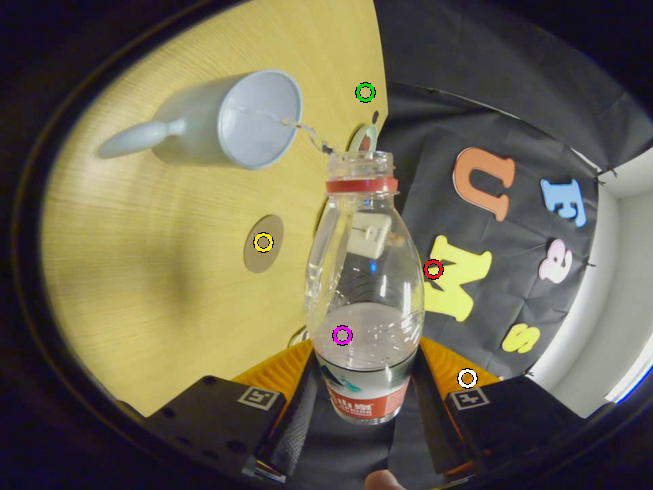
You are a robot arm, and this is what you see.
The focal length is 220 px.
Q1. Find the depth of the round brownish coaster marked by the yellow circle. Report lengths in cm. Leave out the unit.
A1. 36.0

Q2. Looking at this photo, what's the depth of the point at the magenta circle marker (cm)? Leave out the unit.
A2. 9.3

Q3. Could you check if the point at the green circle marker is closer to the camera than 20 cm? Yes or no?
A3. no

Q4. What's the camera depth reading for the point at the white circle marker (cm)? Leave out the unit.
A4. 6.9

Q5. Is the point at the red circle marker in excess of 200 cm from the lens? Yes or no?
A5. no

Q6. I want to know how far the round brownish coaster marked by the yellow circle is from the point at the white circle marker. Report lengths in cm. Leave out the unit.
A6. 34.3

